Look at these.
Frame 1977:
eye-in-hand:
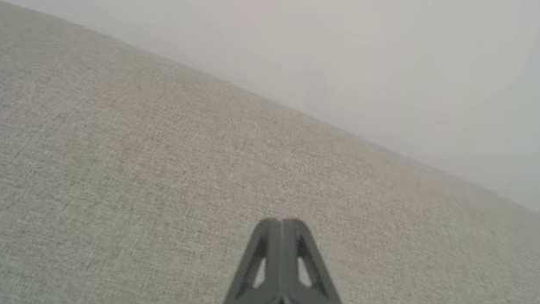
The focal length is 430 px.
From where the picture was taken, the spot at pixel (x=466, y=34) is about 23.6 inches away.
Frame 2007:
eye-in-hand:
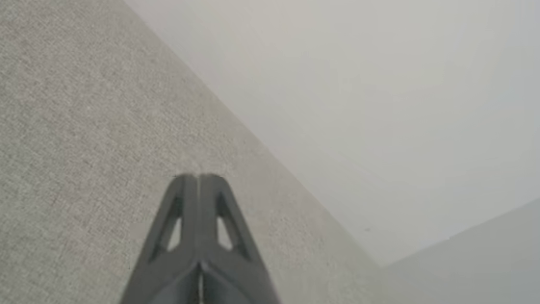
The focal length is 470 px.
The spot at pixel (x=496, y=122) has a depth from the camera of 28.7 inches.
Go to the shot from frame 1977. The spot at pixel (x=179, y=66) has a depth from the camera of 18.0 inches.
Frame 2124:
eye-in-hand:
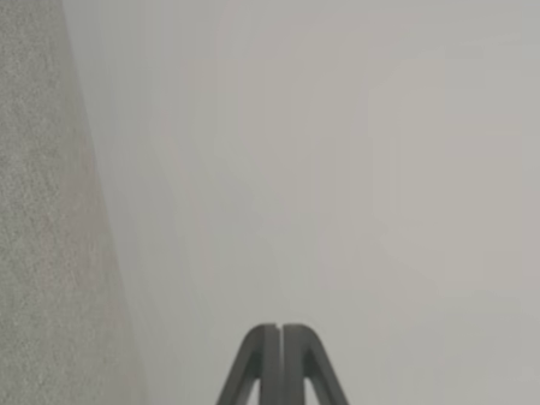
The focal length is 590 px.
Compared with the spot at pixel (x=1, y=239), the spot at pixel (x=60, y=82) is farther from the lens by 3.6 inches.
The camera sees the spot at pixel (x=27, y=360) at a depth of 10.4 inches.
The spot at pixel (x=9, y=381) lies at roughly 9.8 inches from the camera.
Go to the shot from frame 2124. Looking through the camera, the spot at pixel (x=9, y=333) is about 9.9 inches away.
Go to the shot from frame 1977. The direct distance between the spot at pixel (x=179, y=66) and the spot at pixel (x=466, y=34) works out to 16.3 inches.
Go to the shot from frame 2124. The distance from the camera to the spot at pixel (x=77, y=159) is 13.9 inches.
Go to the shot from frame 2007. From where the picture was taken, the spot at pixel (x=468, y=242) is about 35.1 inches away.
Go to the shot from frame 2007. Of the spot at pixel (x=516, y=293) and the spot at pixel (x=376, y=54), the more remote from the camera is the spot at pixel (x=516, y=293).
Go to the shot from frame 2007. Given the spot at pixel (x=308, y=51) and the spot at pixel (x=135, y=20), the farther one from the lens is the spot at pixel (x=308, y=51).
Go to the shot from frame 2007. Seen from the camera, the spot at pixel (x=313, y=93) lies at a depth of 27.1 inches.
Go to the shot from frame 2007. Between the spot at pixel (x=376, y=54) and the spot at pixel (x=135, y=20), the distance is 14.4 inches.
